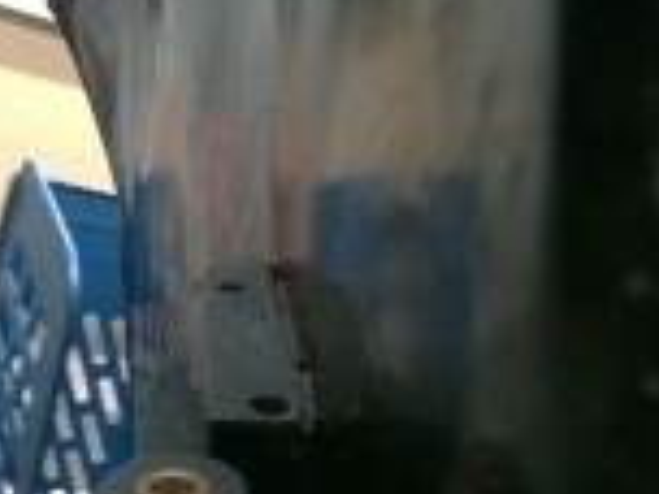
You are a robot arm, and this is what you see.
**What is the true 3D distance from point column 75, row 149 to the magazine located at column 587, row 240? Don't use digits.**
One hundred sixty-four centimetres.

**What's the distance to the magazine located at column 587, row 240 from the camera position? Don't use digits.**
Five centimetres.

**More than 11 centimetres between the camera and point column 388, row 366?**
Nope.

